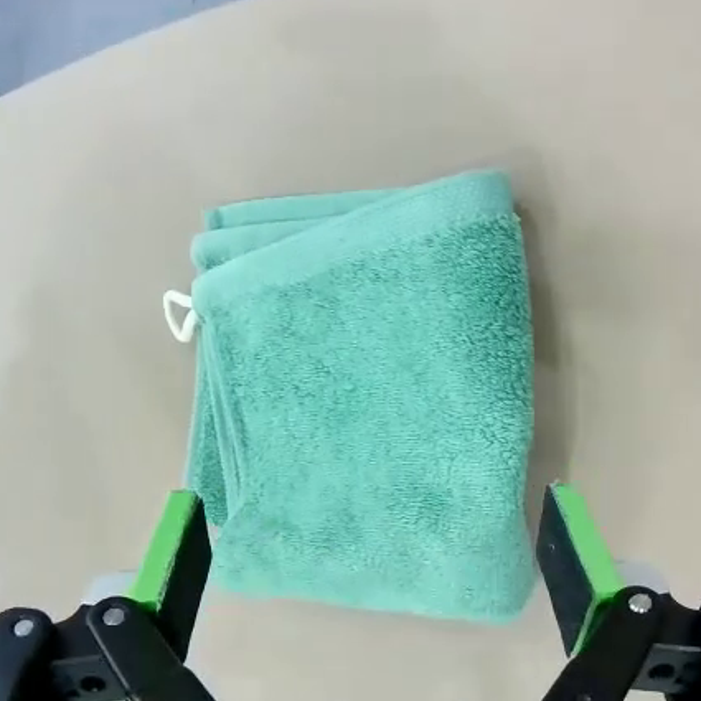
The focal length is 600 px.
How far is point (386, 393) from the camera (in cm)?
24.8
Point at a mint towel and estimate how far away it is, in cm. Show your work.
Pixel: (375, 418)
Endpoints: (358, 191), (361, 607)
Size in pixels = sqrt((361 - 358)^2 + (607 - 191)^2) = 416 px
True size: about 18.9 cm
Depth = focal length * true size / size in pixels = 600 * 18.9 / 416 = 27.3 cm
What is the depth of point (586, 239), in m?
0.233
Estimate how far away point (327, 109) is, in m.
0.290
